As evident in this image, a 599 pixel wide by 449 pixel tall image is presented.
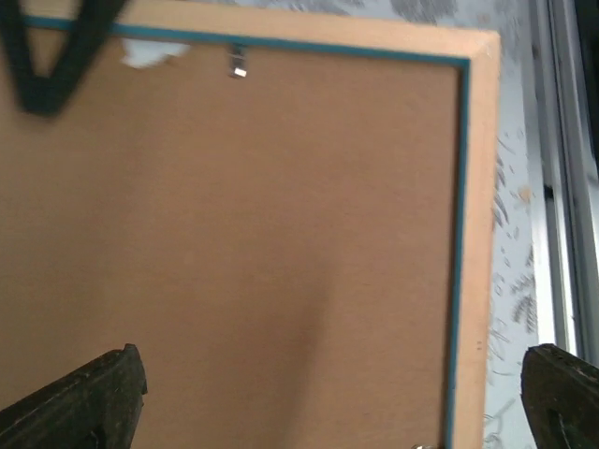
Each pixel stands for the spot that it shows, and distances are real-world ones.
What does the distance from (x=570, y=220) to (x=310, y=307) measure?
0.220 metres

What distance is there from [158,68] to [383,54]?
10.9 centimetres

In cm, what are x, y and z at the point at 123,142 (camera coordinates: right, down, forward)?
(-8.1, -3.8, 19.0)

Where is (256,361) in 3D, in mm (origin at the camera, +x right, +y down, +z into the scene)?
(-19, 62, 183)

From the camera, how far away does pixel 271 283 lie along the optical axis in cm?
18.8

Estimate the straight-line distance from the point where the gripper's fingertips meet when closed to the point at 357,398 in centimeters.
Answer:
10.9

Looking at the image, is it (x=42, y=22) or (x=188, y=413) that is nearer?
(x=188, y=413)

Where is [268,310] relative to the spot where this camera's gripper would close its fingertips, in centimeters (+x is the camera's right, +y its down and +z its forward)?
(-2.1, 0.5, 9.1)

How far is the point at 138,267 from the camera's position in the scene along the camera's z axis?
0.185 m

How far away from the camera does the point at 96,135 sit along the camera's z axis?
0.627 feet

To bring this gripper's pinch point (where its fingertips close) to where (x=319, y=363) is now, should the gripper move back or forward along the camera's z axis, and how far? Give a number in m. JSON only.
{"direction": "forward", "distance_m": 0.096}

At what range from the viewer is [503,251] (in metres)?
0.274

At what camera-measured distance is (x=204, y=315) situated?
18.4 cm

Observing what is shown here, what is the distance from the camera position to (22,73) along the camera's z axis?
7.33 inches

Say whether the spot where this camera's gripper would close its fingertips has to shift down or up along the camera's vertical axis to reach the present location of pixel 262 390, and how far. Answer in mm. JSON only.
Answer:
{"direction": "down", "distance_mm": 40}

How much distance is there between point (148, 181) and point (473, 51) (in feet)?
0.542

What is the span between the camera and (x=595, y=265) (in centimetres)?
26.6

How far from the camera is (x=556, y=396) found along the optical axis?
0.253ft

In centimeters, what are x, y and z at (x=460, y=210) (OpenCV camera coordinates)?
(7.7, -0.6, 19.0)

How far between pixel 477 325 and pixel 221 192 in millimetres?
134

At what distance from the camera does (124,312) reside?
0.602 ft

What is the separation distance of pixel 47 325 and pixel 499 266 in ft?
0.864

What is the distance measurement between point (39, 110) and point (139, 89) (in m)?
0.044
